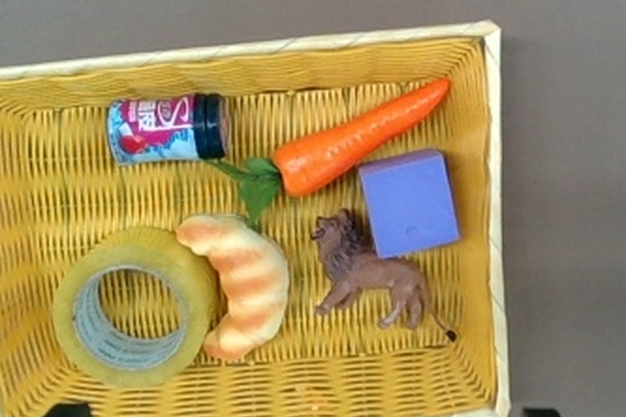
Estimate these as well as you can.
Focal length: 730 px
the tape est. width - 4 in
depth reading for the carrot at pixel (316,158) - 21 in
the small bottle length estimate - 3 in
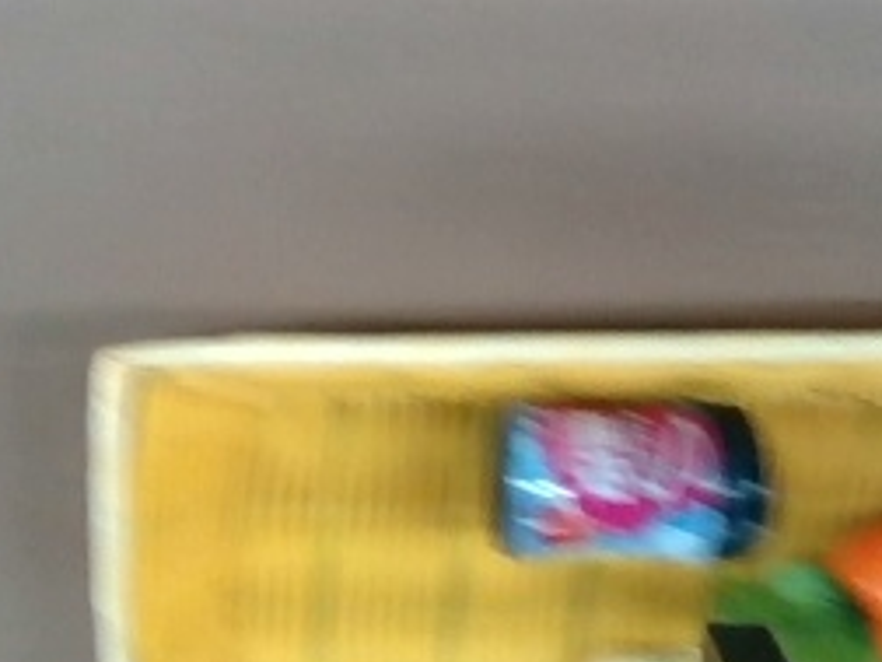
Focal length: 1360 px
depth reading for the small bottle - 16 in
